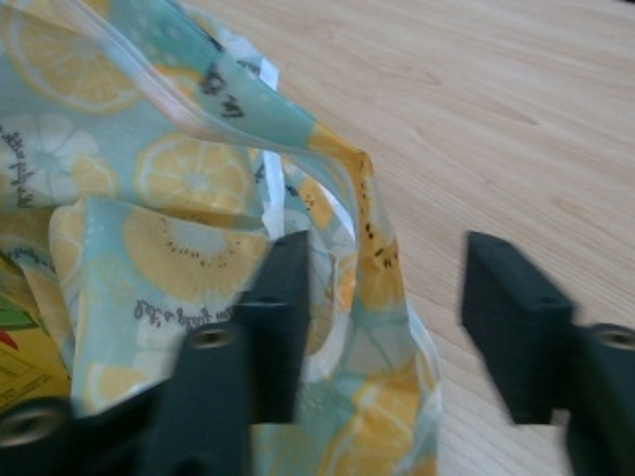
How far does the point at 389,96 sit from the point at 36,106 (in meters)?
0.20

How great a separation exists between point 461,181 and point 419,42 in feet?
0.48

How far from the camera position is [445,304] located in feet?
0.64

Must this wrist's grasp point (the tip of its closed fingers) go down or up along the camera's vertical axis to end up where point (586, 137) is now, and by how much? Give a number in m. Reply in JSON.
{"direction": "up", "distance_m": 0.068}

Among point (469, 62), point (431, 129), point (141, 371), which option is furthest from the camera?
point (469, 62)

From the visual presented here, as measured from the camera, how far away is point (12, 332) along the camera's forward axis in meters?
0.15

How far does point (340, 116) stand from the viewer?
0.28 m

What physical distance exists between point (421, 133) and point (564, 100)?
4.01 inches

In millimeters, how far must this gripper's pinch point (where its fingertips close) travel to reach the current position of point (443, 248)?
112

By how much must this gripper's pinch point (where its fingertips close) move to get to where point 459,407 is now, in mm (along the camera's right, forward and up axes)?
(39, 57, -61)

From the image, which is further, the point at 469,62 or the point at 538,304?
the point at 469,62

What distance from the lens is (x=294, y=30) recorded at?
35.1cm

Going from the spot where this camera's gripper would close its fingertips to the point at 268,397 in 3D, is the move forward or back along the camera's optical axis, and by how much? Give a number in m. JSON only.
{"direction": "back", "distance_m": 0.036}

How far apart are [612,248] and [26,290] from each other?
259mm

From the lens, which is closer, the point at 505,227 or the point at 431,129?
the point at 505,227

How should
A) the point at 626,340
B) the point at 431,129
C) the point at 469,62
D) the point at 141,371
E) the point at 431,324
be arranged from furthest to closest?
the point at 469,62 → the point at 431,129 → the point at 431,324 → the point at 141,371 → the point at 626,340

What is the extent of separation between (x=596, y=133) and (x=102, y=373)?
0.28 metres

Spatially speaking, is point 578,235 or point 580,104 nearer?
point 578,235

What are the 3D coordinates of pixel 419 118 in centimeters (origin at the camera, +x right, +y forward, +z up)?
(6.6, 27.4, 7.7)

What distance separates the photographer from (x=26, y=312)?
0.538ft

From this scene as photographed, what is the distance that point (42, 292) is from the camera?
175 millimetres

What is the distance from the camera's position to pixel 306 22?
35.7 centimetres

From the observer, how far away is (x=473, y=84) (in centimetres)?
29.0

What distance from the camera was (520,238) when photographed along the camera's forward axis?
21.1 cm

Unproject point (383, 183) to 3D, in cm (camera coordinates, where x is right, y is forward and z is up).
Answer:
(3.8, 24.3, 3.1)

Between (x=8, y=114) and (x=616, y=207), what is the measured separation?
277mm

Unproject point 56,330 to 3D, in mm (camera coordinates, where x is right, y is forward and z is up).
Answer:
(-99, 172, -35)
